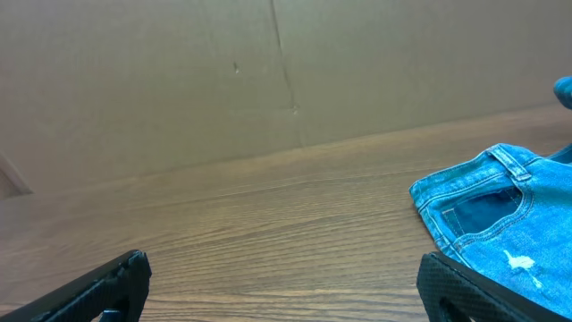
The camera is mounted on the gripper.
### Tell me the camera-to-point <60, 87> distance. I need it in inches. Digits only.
26.5

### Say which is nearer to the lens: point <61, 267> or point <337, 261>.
point <337, 261>

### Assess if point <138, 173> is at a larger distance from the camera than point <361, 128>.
yes

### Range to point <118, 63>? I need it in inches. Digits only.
24.7

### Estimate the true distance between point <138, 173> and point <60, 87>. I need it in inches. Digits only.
10.4

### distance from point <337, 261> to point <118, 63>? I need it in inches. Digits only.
24.0

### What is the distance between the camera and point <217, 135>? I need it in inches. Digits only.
26.4

